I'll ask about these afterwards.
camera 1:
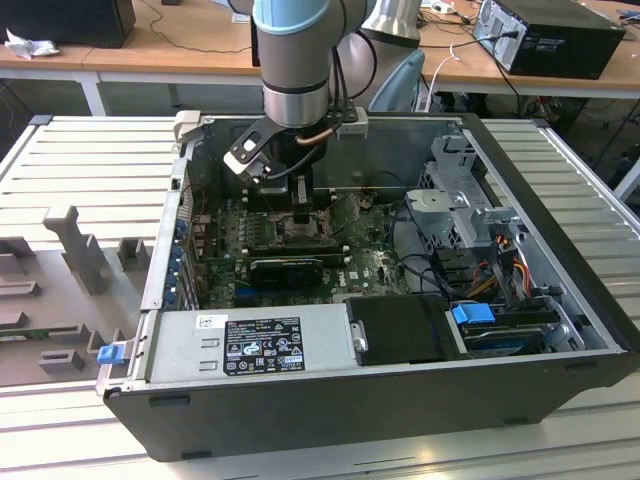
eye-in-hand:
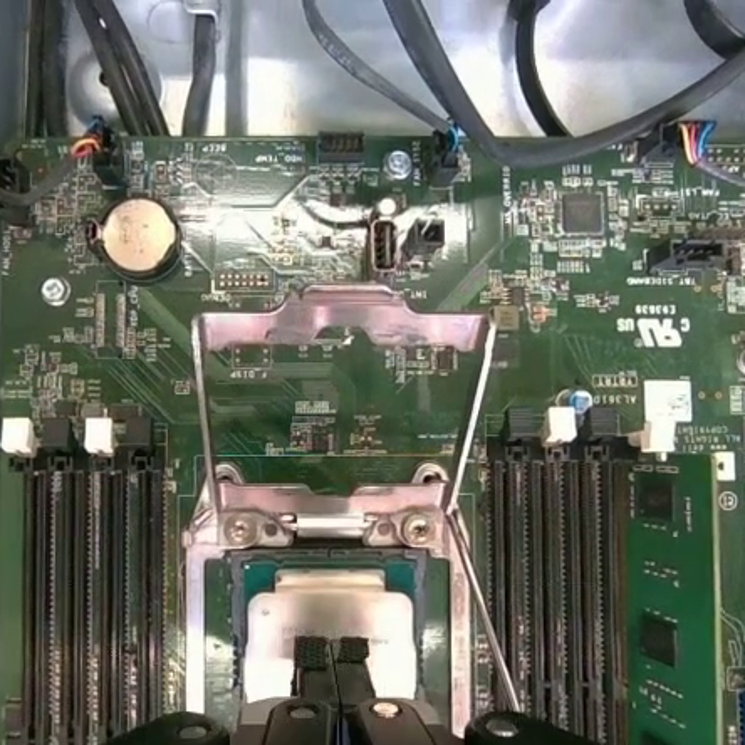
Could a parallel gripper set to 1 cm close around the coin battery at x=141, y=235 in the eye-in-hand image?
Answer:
nope
